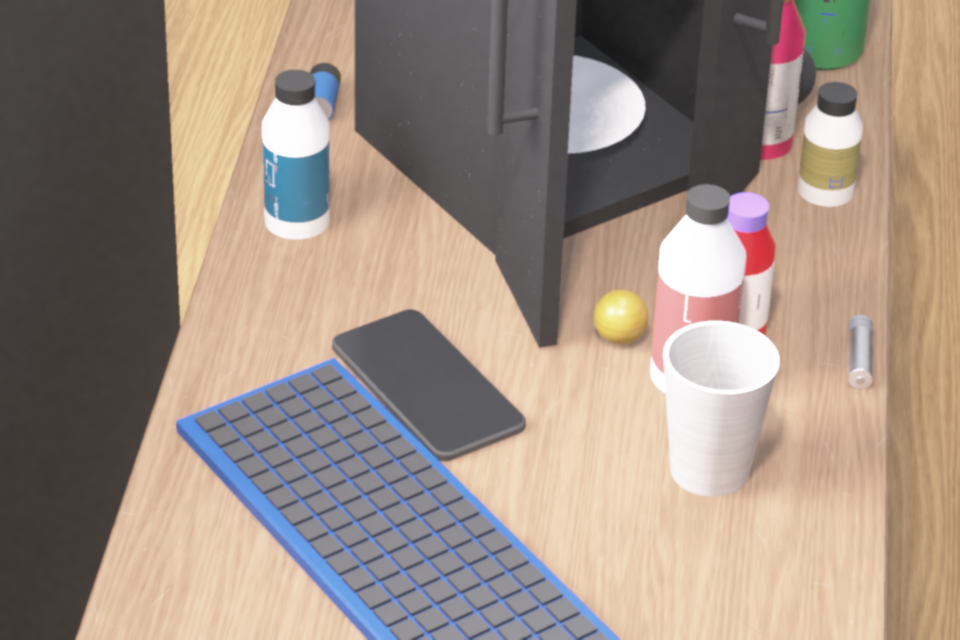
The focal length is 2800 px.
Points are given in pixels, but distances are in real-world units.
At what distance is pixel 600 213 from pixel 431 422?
0.28m

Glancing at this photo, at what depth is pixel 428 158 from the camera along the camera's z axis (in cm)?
216.5

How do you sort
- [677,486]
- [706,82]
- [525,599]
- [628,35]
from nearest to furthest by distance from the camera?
[525,599]
[677,486]
[706,82]
[628,35]

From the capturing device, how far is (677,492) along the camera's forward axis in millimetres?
1918

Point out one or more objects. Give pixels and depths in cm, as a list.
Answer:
- bottle [831,147]: 215.6 cm
- phone [428,384]: 199.0 cm

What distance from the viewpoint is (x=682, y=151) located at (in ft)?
7.27

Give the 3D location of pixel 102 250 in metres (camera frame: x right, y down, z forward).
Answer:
(-0.349, -0.064, 2.587)

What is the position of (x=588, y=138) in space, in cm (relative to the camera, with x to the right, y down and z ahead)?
(8.6, -14.4, 222.0)

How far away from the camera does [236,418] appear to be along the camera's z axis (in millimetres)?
1941

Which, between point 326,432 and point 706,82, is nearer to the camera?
point 326,432

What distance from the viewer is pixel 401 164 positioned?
2.21 m

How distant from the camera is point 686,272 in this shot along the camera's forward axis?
76.06 inches

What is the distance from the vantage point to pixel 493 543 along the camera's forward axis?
1.85 metres

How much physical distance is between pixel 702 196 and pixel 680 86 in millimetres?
339

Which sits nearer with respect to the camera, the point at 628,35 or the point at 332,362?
the point at 332,362

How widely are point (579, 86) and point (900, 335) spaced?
94.2cm

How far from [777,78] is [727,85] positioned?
121 mm

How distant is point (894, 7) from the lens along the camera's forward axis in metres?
3.66
